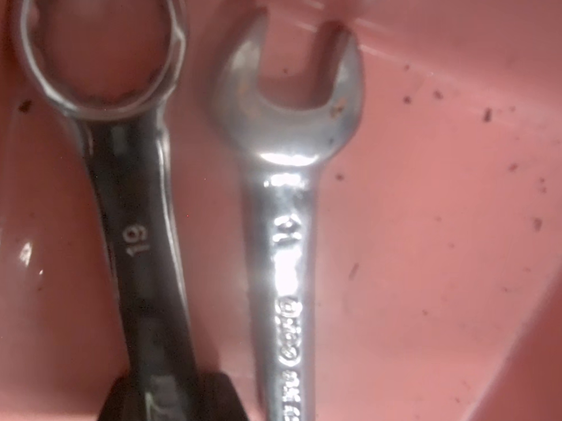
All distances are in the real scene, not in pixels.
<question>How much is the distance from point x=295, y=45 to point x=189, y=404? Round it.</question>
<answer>Approx. 3 inches.</answer>
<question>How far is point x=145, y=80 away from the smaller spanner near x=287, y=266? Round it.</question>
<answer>Approx. 2 inches.</answer>
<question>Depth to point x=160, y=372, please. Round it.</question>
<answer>Approx. 3 inches.</answer>
